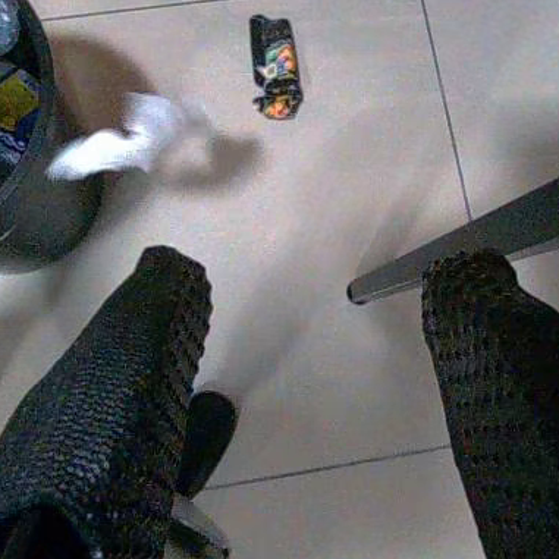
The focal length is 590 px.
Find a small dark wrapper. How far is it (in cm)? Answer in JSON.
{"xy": [273, 52], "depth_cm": 67.3}
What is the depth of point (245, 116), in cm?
68.3
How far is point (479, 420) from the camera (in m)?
0.080
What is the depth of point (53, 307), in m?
0.640
